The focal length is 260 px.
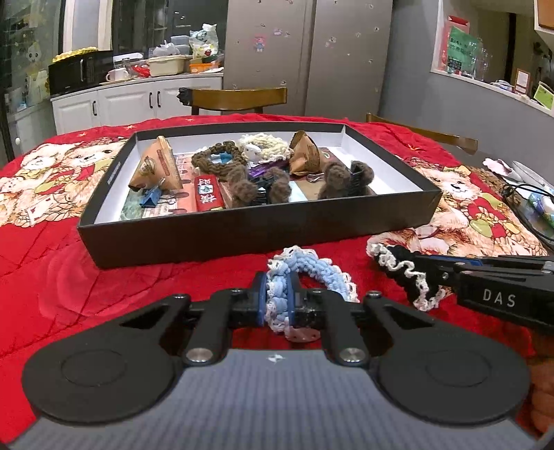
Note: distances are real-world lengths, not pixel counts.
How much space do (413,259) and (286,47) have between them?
1.311 m

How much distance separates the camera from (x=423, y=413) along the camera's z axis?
0.035m

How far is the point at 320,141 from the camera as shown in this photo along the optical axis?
38.0 centimetres

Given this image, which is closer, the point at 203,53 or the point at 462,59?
the point at 462,59

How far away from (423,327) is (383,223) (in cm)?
15.6

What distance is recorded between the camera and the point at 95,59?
4.000ft

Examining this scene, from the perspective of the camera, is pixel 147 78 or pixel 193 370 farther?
pixel 147 78

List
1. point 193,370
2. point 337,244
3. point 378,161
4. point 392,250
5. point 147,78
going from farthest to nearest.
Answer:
point 147,78 → point 378,161 → point 337,244 → point 392,250 → point 193,370

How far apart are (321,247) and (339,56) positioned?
4.431 ft

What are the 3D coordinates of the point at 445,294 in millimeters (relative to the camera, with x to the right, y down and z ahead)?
(125, 57, 157)

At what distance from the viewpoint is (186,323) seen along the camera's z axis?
0.273 ft

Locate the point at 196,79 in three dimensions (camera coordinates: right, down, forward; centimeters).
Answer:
(-51.6, -88.0, 143.5)

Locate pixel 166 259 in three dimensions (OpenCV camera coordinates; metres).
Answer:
(-0.079, 0.030, 0.172)

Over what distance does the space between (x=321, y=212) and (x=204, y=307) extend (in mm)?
119

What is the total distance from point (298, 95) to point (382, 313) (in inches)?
54.57

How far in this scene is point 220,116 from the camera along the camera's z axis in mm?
506

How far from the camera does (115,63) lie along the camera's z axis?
1446 mm

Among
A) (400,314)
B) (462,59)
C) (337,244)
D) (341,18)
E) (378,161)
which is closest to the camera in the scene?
(400,314)

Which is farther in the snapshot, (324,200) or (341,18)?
(341,18)

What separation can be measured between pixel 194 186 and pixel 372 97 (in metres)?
1.436

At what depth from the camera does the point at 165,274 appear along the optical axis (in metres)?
0.167

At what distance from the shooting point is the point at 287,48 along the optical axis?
3.683 feet

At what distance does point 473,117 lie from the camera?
79.5 cm
